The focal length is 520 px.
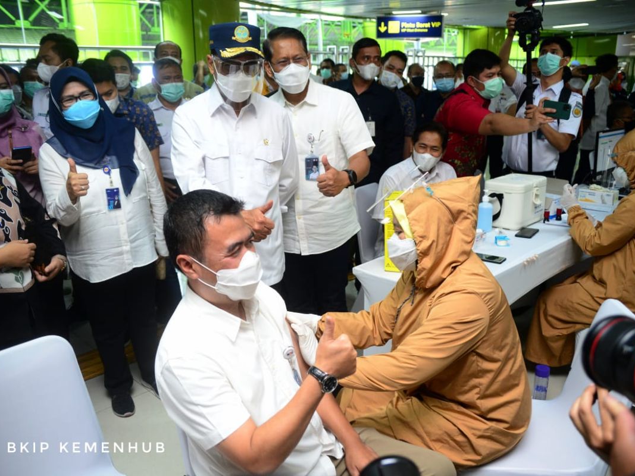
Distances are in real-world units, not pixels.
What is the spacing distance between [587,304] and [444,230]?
1.62m

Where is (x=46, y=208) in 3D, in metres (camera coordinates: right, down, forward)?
(-1.26, -0.14, 2.44)

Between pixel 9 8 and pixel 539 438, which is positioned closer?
pixel 539 438

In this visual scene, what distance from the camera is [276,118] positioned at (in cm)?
239

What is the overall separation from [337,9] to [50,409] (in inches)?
417

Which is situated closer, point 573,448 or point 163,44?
point 573,448

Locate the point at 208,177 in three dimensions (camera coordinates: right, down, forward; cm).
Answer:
(-47, -27, 228)

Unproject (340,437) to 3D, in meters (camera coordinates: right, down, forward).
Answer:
(0.07, 0.56, 1.46)

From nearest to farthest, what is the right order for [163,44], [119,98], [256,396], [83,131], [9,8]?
[256,396], [83,131], [119,98], [163,44], [9,8]

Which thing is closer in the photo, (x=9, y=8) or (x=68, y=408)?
(x=68, y=408)

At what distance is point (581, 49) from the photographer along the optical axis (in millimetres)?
19005

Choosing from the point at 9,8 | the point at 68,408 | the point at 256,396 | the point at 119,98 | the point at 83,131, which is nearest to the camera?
the point at 256,396

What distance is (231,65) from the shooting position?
2199 mm

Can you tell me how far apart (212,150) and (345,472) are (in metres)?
1.42

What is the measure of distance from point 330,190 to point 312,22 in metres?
10.5

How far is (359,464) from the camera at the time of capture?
1398 millimetres

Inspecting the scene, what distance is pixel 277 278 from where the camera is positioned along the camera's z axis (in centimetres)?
249

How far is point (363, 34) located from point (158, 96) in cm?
1110

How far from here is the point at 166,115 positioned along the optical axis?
3.47m

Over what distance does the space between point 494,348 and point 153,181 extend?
1778 mm

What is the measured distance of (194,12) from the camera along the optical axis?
6.92 metres

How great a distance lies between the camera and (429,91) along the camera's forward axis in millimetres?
5772

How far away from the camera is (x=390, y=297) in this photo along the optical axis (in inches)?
70.9
